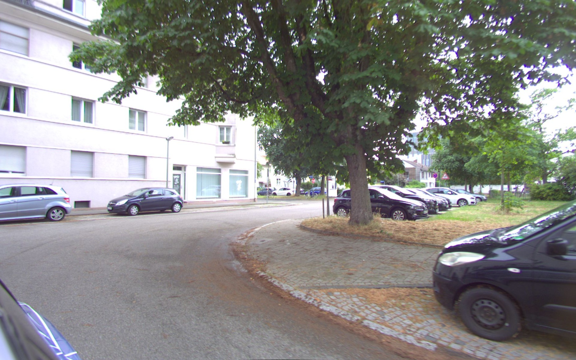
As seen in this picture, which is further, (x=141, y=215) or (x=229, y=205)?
(x=229, y=205)

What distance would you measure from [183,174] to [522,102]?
20331 mm

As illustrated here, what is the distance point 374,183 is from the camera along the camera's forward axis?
32.3ft

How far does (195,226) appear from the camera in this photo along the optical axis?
11538mm

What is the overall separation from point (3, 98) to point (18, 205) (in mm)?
6729

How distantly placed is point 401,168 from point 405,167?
18 cm

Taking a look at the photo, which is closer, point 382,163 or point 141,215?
point 382,163

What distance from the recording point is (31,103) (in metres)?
15.5

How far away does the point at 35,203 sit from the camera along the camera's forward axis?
12.4 metres

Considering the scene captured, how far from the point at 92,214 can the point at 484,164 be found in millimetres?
28508

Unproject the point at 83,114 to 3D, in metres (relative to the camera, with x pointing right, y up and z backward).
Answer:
(-11.67, 3.68, -17.46)

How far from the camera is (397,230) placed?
795 cm

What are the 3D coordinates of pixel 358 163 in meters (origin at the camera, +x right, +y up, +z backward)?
(2.28, 0.46, -9.03)

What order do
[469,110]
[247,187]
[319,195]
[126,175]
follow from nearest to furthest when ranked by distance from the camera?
[469,110] → [126,175] → [247,187] → [319,195]

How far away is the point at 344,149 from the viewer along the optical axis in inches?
333

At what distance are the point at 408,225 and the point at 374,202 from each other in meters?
1.15

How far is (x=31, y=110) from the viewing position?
15470 millimetres

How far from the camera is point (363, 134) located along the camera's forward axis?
357 inches

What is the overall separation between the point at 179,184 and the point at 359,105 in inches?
769

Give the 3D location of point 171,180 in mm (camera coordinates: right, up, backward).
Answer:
(-8080, -83, -21509)

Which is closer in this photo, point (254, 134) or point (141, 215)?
point (141, 215)

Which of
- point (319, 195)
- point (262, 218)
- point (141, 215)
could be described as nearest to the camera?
point (262, 218)

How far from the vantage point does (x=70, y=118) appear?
16.8m
